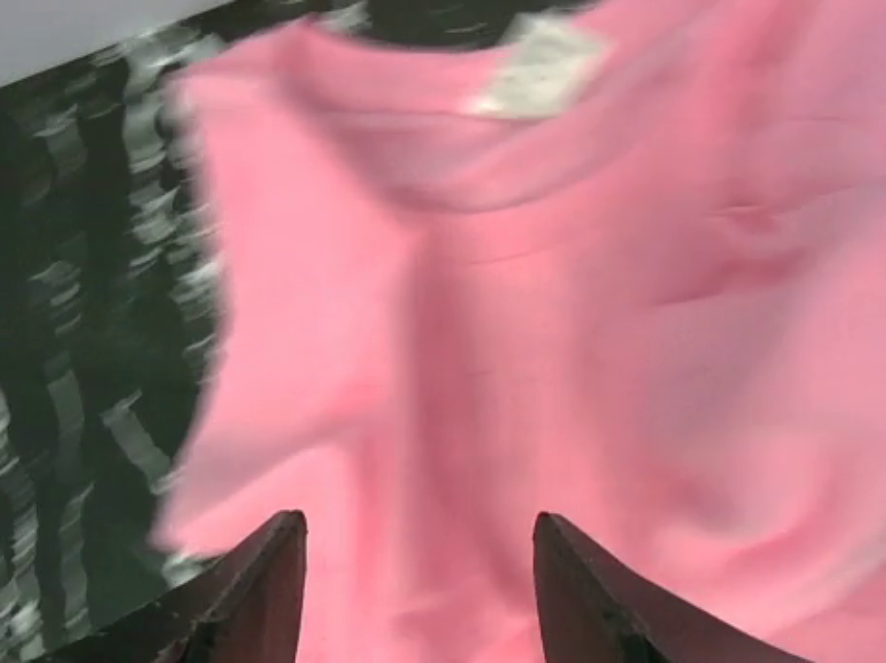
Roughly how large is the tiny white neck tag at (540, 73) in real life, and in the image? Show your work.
True size ≈ 3.8 cm
Edges: (517, 117), (568, 23)
Apparent size = √((568 - 517)² + (117 - 23)²) = 107 px
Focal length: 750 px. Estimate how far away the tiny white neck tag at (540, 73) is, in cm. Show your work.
Distance = focal length × true size / apparent size = 750 × 3.8 / 107 = 26.6 cm
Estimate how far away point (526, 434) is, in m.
0.258
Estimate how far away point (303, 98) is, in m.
0.283
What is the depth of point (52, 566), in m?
0.331
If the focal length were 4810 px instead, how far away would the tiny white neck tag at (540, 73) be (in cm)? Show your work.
Distance = focal length × true size / apparent size = 4810 × 3.8 / 107 = 170.8 cm
